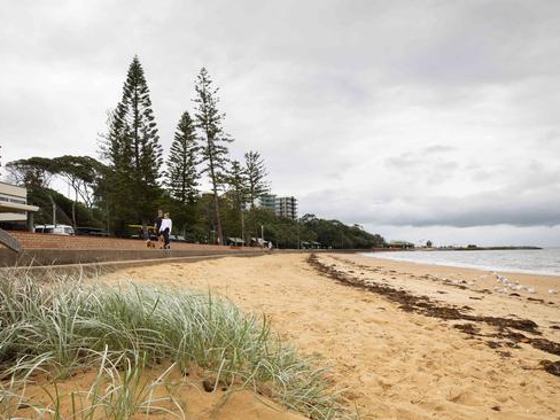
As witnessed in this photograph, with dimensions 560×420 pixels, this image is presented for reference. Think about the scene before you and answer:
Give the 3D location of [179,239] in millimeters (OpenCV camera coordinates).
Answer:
(-10833, 3167, 41282)

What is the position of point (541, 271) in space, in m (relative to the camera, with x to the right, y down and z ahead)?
(13.55, 3.20, 20.51)

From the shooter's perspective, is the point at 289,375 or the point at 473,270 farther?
the point at 473,270

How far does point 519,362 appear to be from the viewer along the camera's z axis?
4.00 metres

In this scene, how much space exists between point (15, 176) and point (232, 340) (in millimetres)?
62742

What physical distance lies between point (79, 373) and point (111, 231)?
46.8 m

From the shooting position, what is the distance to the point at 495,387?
3.21 metres

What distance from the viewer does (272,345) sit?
2.97 metres

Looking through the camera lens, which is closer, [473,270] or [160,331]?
[160,331]

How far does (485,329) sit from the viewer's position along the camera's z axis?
550 centimetres

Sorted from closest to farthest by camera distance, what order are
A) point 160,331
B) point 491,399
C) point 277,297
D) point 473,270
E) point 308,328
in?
point 160,331 < point 491,399 < point 308,328 < point 277,297 < point 473,270

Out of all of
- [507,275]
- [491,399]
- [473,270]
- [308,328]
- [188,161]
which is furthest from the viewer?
[188,161]

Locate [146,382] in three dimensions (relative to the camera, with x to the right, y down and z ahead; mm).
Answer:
(-633, 818, 1809)

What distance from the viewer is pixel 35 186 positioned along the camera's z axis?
5197 cm

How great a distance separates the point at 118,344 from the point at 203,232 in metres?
59.3

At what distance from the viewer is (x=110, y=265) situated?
786cm

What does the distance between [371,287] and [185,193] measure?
91.1 feet

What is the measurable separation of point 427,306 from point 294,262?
57.7 ft

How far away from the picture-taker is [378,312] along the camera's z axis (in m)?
6.06

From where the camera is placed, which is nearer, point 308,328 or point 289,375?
point 289,375

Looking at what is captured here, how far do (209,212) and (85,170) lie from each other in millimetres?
17916

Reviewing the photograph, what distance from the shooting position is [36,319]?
228cm

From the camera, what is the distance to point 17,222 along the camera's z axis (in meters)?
37.1
